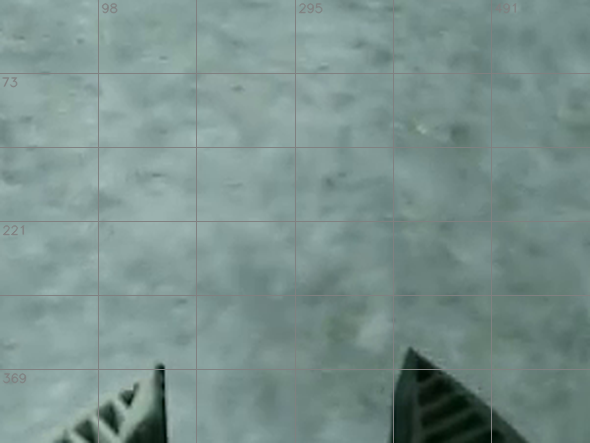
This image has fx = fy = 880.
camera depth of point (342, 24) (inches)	8.4
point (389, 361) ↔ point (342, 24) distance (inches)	3.2
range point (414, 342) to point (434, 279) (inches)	0.6
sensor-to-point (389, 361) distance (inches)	7.6
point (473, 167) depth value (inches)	8.1
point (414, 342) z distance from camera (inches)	7.7
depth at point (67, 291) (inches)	7.5
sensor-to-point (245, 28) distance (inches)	8.3
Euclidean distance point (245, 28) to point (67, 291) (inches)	2.9
